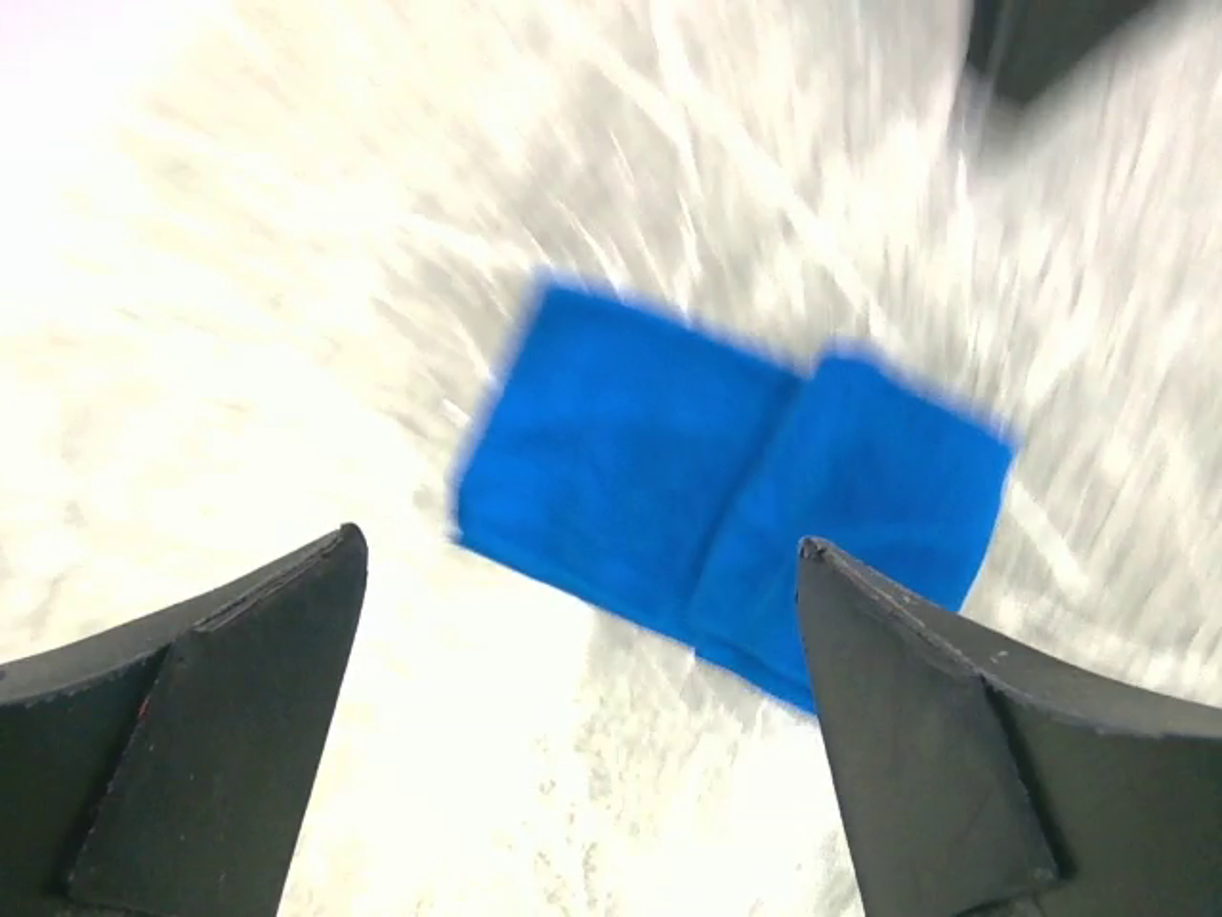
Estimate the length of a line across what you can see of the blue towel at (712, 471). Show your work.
Real size ≈ 25.2 cm
Endpoints: (508, 373), (965, 593)
Apparent size = sqrt((965 - 508)^2 + (593 - 373)^2) = 507 px
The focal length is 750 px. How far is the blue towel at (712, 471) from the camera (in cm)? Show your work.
Depth = focal length * real size / apparent size = 750 * 25.2 / 507 = 37.3 cm
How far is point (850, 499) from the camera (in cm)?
34.4
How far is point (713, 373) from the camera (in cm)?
38.8
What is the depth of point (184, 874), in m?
0.088
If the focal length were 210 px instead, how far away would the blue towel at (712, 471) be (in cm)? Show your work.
Depth = focal length * real size / apparent size = 210 * 25.2 / 507 = 10.4 cm
